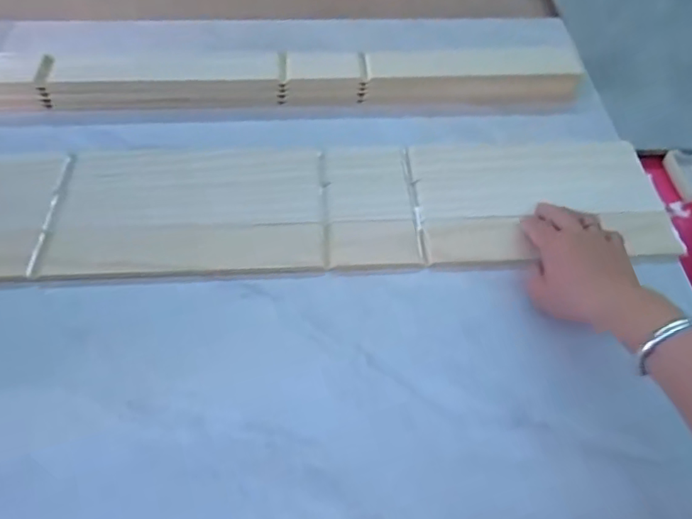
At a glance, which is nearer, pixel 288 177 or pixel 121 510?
pixel 121 510

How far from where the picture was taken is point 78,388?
1.565ft

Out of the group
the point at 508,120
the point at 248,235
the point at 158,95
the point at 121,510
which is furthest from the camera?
the point at 158,95

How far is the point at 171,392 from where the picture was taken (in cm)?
47.4

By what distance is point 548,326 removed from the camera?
1.617 ft

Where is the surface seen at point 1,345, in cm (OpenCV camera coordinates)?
(-30.7, 7.7, 50.2)

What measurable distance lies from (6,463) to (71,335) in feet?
0.379

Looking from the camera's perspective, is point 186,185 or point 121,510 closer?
point 121,510

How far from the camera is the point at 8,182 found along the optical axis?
1.998 ft

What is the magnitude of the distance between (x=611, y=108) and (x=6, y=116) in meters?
0.784

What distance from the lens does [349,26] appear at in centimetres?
76.4

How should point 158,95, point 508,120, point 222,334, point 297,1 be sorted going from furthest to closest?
point 297,1, point 158,95, point 508,120, point 222,334

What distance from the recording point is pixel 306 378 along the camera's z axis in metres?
0.480

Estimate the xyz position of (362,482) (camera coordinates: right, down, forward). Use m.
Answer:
(0.013, 0.178, 0.436)

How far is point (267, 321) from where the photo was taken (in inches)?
20.10

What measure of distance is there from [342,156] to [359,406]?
293 millimetres

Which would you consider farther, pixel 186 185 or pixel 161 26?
pixel 161 26

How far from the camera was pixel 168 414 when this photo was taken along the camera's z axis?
0.463 metres

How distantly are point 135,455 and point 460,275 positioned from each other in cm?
32.5

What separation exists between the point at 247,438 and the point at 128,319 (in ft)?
0.549

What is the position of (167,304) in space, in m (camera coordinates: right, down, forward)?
(-0.170, 0.043, 0.529)

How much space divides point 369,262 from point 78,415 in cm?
29.0

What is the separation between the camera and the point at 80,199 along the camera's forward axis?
60.2cm
